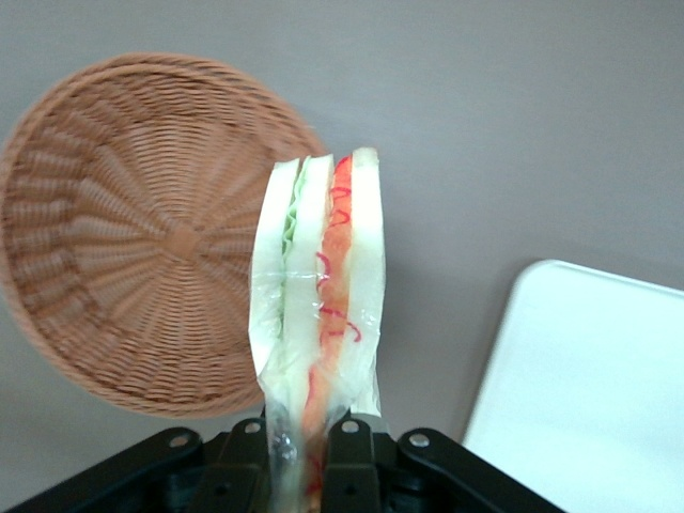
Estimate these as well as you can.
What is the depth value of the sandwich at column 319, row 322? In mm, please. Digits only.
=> 135
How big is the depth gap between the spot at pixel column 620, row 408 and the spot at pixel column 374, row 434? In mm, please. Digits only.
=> 279
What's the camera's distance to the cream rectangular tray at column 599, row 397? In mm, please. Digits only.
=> 396
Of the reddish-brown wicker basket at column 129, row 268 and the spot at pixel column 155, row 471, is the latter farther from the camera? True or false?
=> False
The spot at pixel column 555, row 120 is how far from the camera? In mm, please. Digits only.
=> 358
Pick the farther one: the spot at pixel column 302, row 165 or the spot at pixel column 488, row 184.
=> spot at pixel column 488, row 184
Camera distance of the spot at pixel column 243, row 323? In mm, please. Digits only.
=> 380
